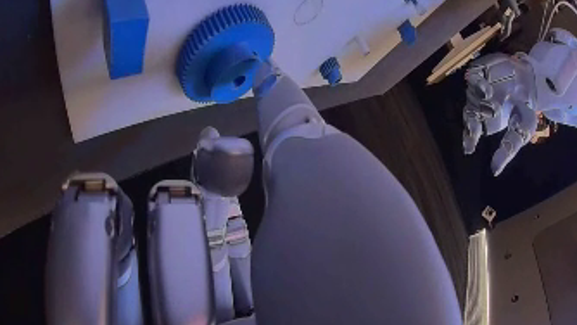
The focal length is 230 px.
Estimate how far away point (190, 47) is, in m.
0.105
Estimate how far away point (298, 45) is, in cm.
17.2
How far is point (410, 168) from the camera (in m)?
1.330
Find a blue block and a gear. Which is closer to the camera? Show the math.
Blue block: at (125, 23), depth ≈ 5.4 cm
Gear: at (225, 52), depth ≈ 11.2 cm
Depths: 5.4 < 11.2
Closer to the camera: blue block
